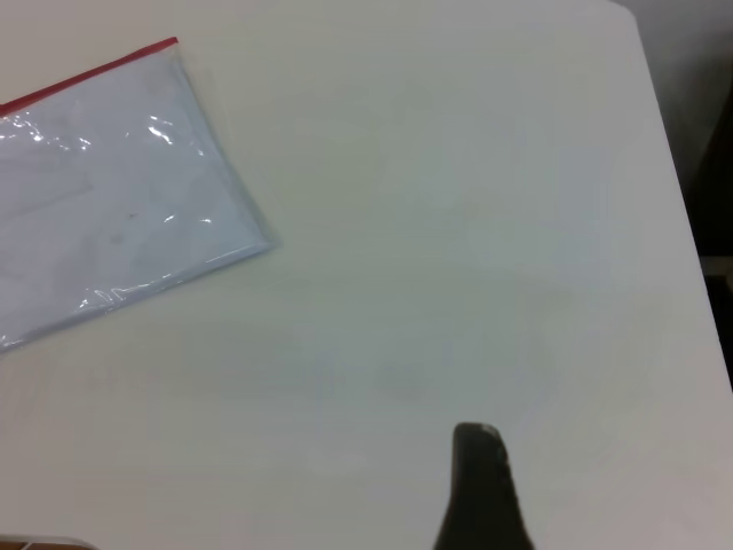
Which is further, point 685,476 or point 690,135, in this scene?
point 690,135

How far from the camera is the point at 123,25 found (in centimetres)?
67.8

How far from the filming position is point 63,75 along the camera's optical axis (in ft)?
2.10

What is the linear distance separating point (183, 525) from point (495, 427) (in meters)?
0.22

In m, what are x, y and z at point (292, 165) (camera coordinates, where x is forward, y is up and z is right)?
(0.598, 0.099, -0.058)

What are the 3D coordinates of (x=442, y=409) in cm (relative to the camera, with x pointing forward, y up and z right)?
(49.1, -9.1, 5.8)

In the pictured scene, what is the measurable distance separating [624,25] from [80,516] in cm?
65.5

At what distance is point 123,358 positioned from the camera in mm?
502

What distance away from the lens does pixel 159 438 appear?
474 millimetres

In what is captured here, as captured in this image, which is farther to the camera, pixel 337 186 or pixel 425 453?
pixel 337 186

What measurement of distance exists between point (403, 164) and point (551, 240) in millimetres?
140

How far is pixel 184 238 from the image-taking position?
21.87 inches

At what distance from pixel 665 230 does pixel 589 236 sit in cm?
6.5

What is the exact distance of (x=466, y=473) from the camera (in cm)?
10.4

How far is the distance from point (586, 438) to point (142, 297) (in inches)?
13.29

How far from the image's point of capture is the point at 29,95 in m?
0.63

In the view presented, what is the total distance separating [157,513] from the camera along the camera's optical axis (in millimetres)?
449

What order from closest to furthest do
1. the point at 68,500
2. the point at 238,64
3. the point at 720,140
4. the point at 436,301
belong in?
the point at 68,500 < the point at 436,301 < the point at 238,64 < the point at 720,140

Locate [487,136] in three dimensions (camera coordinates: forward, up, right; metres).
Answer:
(0.623, 0.129, 0.113)

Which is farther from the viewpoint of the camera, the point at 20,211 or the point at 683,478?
the point at 20,211

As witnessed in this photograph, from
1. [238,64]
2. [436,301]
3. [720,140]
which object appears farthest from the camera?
[720,140]

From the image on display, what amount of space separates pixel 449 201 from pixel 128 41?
0.34 metres

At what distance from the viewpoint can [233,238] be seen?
55.8cm
